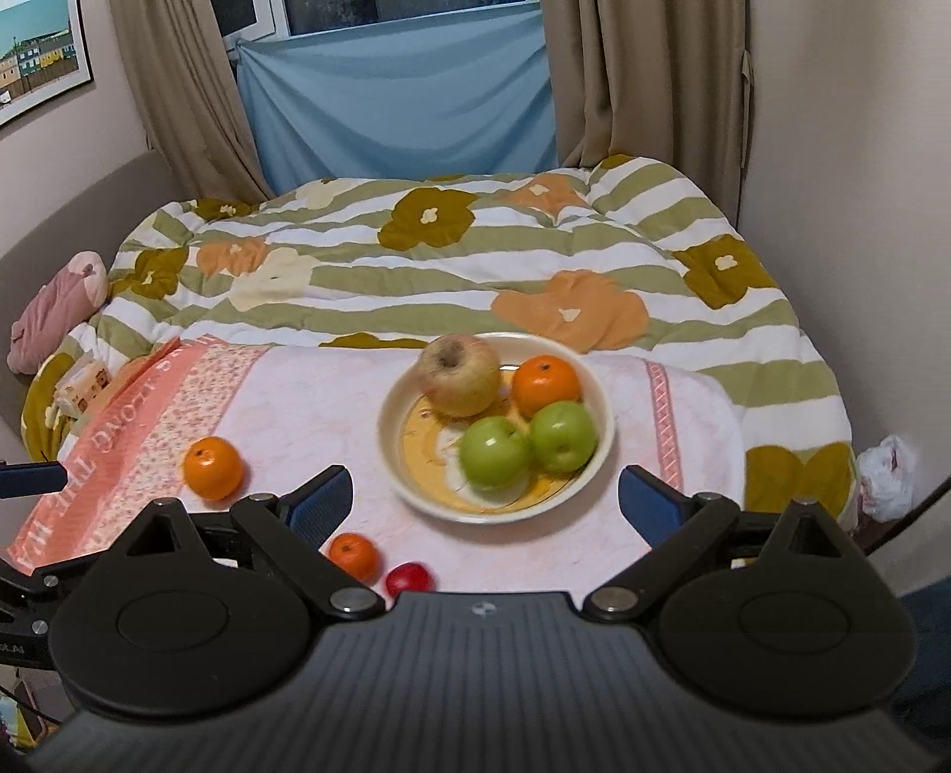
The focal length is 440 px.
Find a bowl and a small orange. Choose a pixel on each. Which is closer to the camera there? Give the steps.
Bowl: at (513, 347), depth ≈ 42.7 cm
Small orange: at (546, 379), depth ≈ 36.2 cm
Depths: 36.2 < 42.7
Closer: small orange
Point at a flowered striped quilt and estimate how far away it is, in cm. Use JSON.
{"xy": [616, 256], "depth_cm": 84.2}
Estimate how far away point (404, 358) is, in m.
0.478
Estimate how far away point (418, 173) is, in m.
1.520
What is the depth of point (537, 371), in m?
0.367
